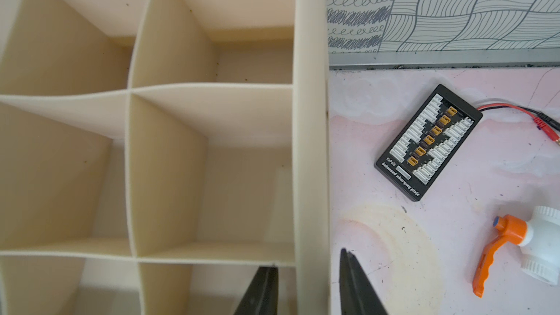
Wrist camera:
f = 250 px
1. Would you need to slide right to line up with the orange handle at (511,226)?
Yes.
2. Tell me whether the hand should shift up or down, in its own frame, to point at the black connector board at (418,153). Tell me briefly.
Move down.
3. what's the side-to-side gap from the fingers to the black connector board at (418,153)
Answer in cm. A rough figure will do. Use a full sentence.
The sideways correction needed to align the end effector with the black connector board at (418,153) is 14 cm to the right.
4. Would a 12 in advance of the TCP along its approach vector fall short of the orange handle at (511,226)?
No.
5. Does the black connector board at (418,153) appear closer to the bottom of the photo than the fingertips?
No.
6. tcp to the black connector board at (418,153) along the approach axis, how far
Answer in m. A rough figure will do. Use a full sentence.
The forward offset of the black connector board at (418,153) from the gripper's fingertips along the gripper's pointing direction is 0.22 m.
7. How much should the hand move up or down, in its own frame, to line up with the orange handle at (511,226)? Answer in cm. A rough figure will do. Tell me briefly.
It's 13 cm down.
